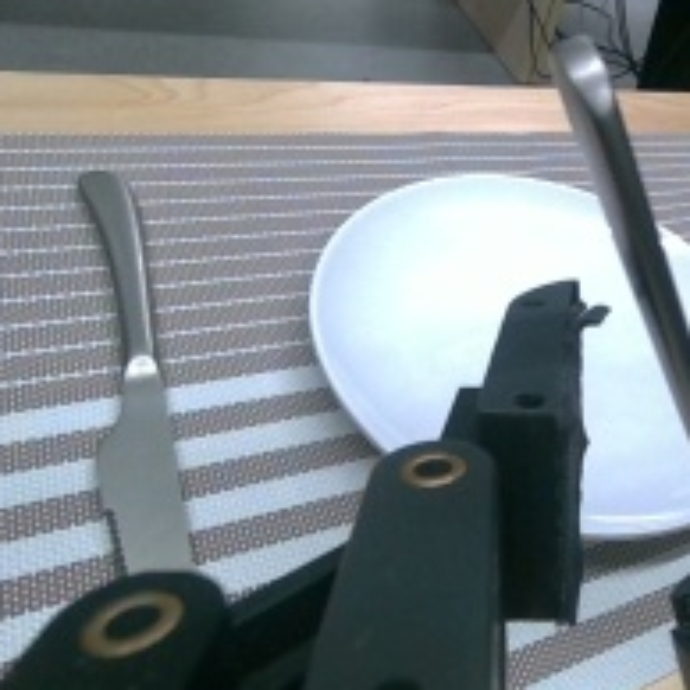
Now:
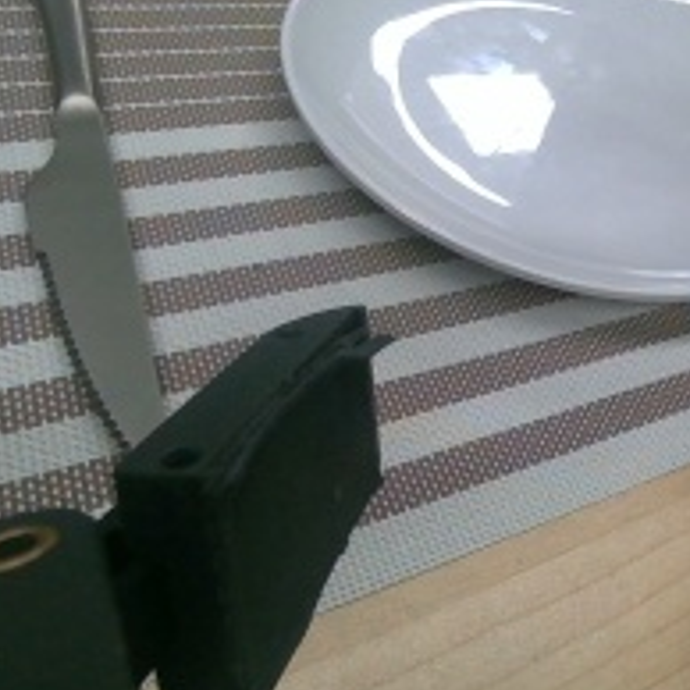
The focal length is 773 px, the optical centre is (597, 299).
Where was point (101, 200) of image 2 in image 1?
[158, 455]
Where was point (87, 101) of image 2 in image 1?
[147, 362]
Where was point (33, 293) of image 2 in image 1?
[100, 546]
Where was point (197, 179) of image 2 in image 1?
[235, 429]
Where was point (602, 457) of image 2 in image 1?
[566, 684]
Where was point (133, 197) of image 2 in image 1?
[183, 449]
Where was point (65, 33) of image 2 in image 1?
[132, 299]
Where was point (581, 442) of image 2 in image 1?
[548, 671]
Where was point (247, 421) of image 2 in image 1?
on the gripper
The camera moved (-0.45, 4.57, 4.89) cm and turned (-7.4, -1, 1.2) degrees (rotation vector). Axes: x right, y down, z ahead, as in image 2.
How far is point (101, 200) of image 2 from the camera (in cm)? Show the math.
In image 1: (158, 455)
Lens distortion: small
With the camera's turn undone = (158, 455) rotated by (7.4, 1, -1.2) degrees = (186, 361)
Parallax in y = 361 - 200 = 161 px
Pixels from centre = 361 - 299 = 62 px
Depth = (focal length × move down - pixels from centre × move ahead) / parallax = (773 × 4.57 - 62 × 4.89) / 161 = (3532.61 - 303.18) / 161 = 3229.43 / 161 = 20.1 cm
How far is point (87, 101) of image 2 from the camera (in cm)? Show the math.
In image 1: (147, 362)
Lens distortion: small
With the camera's turn undone = (147, 362) rotated by (7.4, 1, -1.2) degrees = (167, 271)
Parallax in y = 271 - 101 = 170 px
Pixels from centre = 271 - 299 = -28 px
Depth = (focal length × move down - pixels from centre × move ahead) / parallax = (773 × 4.57 - (-28) × 4.89) / 170 = (3532.61 - (-136.92)) / 170 = 3669.53 / 170 = 21.6 cm
